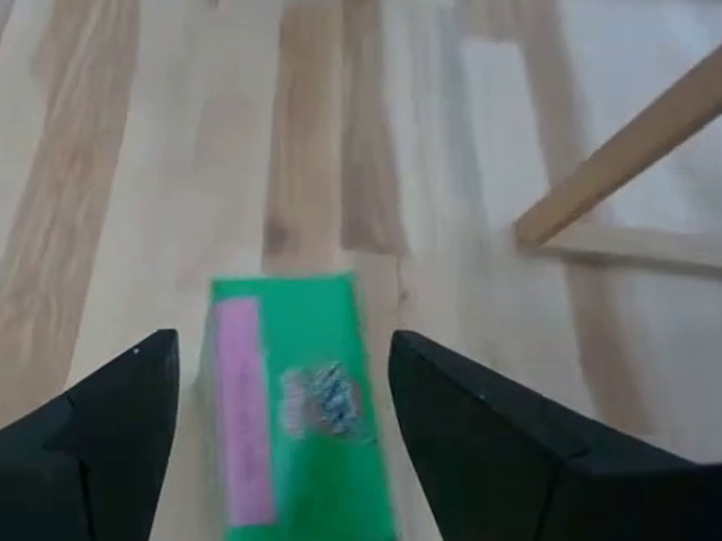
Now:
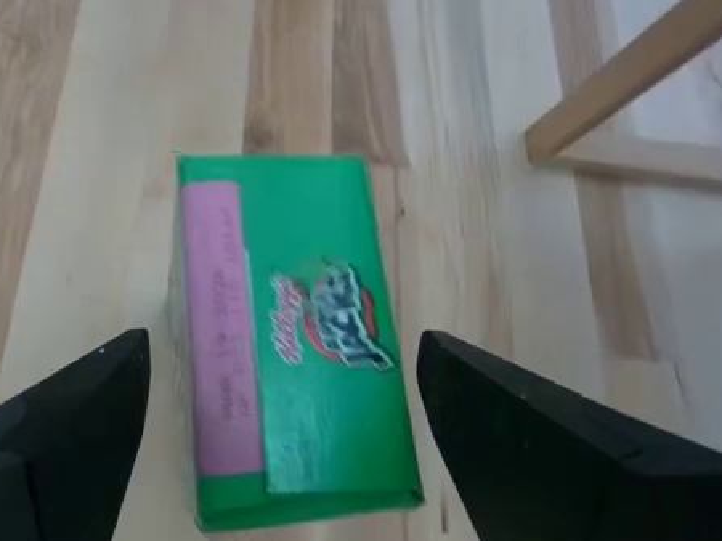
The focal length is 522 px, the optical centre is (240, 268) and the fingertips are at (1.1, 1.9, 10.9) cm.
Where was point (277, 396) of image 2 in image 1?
[285, 464]
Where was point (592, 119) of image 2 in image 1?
[575, 211]
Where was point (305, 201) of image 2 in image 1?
[309, 312]
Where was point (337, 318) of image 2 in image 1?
[334, 400]
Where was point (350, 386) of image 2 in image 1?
[341, 454]
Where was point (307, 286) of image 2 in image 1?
[311, 377]
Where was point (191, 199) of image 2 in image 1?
[221, 312]
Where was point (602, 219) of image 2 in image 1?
[592, 301]
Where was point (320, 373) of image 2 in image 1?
[318, 444]
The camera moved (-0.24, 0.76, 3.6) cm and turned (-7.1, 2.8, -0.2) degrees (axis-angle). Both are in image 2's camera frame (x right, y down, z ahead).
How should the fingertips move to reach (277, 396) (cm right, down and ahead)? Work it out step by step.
Match in image 1: (285, 464)
Lens distortion: small
With the camera's turn undone = (285, 464) rotated by (7.1, -2.8, 0.2) degrees = (258, 393)
Parallax in x = 258 - 277 = -19 px
Pixels from centre = 258 - 240 = 18 px
Depth = (focal length · move right - pixels from centre · move ahead) / parallax = (522 · (-0.24) - 18 · 3.6) / (-19) = (-125.28 - 64.8) / (-19) = -190.08 / (-19) = 10.0 cm
Right of the camera = (x - centre x) · depth / focal length = (277 - 240) · 10.0 / 522 = 0.7 cm
Down from the camera = (y - centre y) · depth / focal length = (396 - 268) · 10.0 / 522 = 2.5 cm
From the fingertips = (right, down, depth) - fingertips = (0.7, 2.5, 10.0) - (1.1, 1.9, 10.9) = (-0.4, 0.6, -0.9) cm
Between the fingers? yes
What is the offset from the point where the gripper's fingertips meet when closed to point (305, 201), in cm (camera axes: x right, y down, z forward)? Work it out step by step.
Match in image 1: (309, 312)
Lens distortion: small
With the camera's turn undone = (309, 312) rotated by (7.1, -2.8, 0.2) degrees = (283, 247)
Parallax in y = 247 - 201 = 46 px
Pixels from centre = 247 - 268 = -21 px
Depth = (focal length · move down - pixels from centre · move ahead) / parallax = (522 · 0.76 - (-21) · 3.6) / 46 = (396.72 - (-75.6)) / 46 = 472.32 / 46 = 10.3 cm
Right of the camera = (x - centre x) · depth / focal length = (305 - 240) · 10.3 / 522 = 1.3 cm
Down from the camera = (y - centre y) · depth / focal length = (201 - 268) · 10.3 / 522 = -1.3 cm
From the fingertips = (right, down, depth) - fingertips = (1.3, -1.3, 10.3) - (1.1, 1.9, 10.9) = (0.2, -3.2, -0.6) cm
Between the fingers? no
